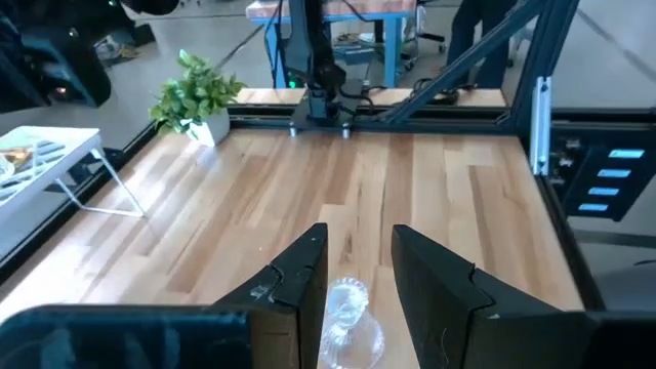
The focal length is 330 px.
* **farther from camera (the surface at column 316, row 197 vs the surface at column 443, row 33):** the surface at column 443, row 33
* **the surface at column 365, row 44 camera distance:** 2.74 metres
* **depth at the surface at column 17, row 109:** 0.28 metres
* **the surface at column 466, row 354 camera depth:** 0.06 metres
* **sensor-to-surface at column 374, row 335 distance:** 0.36 metres
